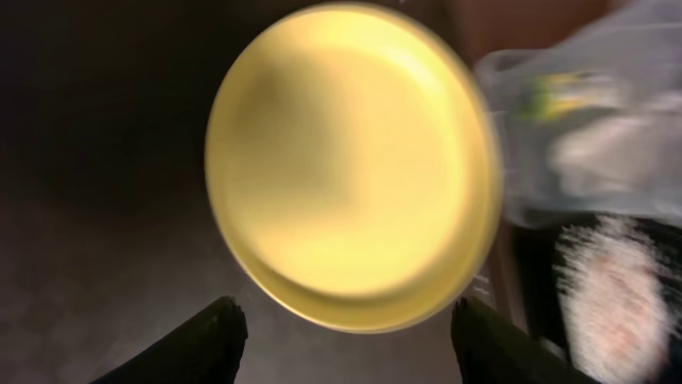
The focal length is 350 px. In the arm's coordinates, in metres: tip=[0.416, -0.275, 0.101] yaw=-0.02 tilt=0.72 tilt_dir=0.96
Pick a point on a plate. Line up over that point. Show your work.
Plate: at (354, 169)
Where the gripper would land: (263, 278)
Gap right in the picture ≈ 0.055 m
Gap up in the picture ≈ 0.063 m
Picture right, in the arm's axes = (cos(yaw), sin(yaw)) = (cos(-0.02), sin(-0.02)) = (1.000, -0.020)
Picture up, in the arm's axes = (-sin(yaw), cos(yaw)) = (0.020, 1.000)
Move = gap right * picture right + gap up * picture up = 0.055 * (1.000, -0.020) + 0.063 * (0.020, 1.000) = (0.056, 0.062) m
Goal = tip + move = (0.416, -0.275) + (0.056, 0.062) = (0.472, -0.213) m
Length of the move = sqrt(0.056^2 + 0.062^2) = 0.084 m
Lined up before moving (within 0.02 m)? 0.084 >= 0.02, so no
